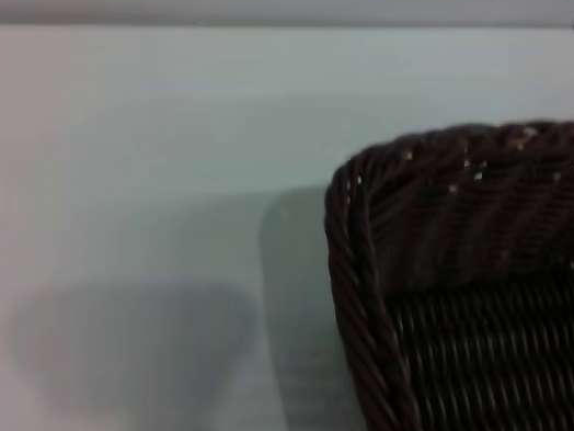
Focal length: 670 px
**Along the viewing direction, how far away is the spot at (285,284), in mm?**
359 millimeters

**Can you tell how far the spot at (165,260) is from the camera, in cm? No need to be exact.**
35 centimeters

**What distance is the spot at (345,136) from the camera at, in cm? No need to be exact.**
41 centimeters

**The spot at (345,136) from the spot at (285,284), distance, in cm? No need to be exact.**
11 centimeters

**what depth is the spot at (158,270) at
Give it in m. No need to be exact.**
0.35 meters

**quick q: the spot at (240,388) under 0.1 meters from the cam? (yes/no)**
no

